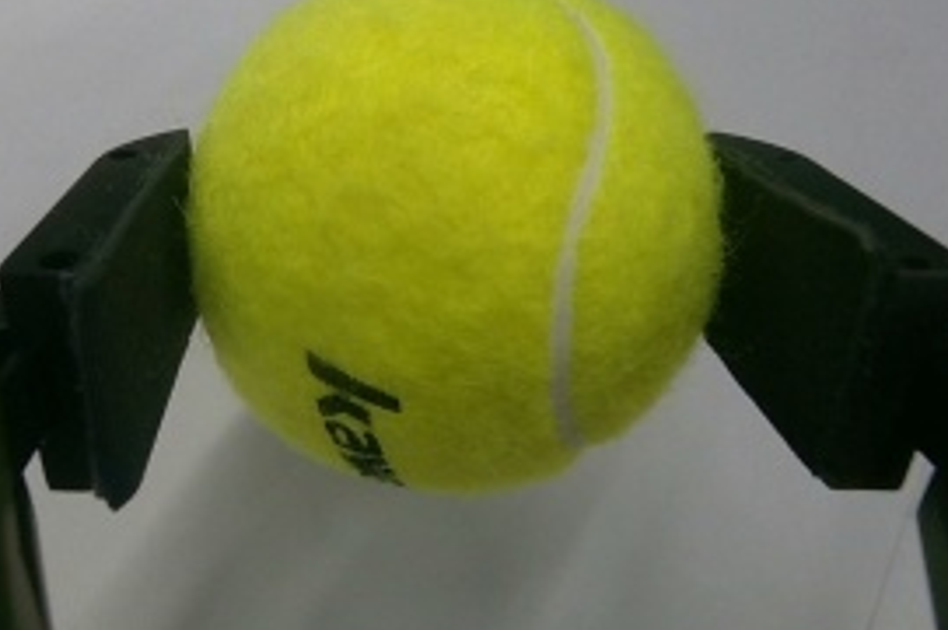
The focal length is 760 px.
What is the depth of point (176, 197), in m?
0.100
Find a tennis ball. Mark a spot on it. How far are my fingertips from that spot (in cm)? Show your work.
Where the fingertips would meet: at (428, 219), depth: about 10.8 cm
Tennis ball: at (453, 180), depth: about 7.8 cm
Forward = object depth - fingertip depth = 7.8 - 10.8 = -3.0 cm
Right of the fingertips: about 0.1 cm
Down from the fingertips: about -0.3 cm
Total distance = sqrt(forward^2 + right^2 + down^2) = sqrt((-3.0)^2 + 0.1^2 + (-0.3)^2) = 3.0 cm
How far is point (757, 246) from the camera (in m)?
0.096
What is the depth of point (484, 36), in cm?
8.2
